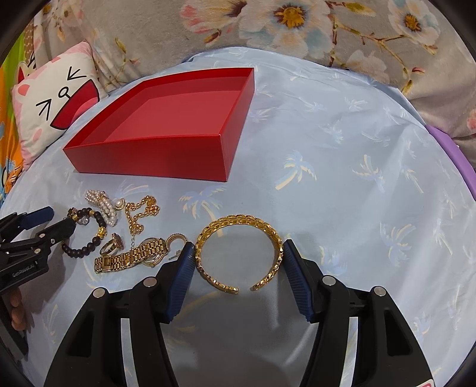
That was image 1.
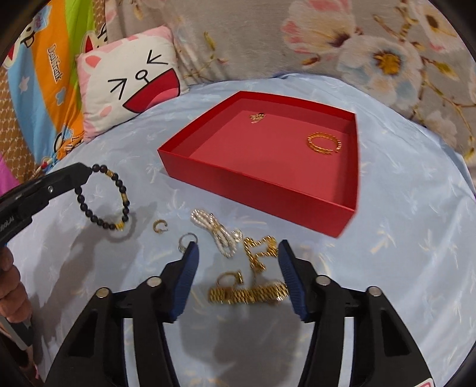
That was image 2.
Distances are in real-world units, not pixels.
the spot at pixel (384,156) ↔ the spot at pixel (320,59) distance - 0.28 metres
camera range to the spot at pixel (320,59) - 0.31 metres
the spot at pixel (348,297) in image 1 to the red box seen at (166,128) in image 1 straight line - 0.27 metres
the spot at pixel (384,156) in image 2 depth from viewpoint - 0.25 metres
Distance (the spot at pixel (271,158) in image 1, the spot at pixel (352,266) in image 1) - 0.13 metres
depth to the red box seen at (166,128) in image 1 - 0.24 metres
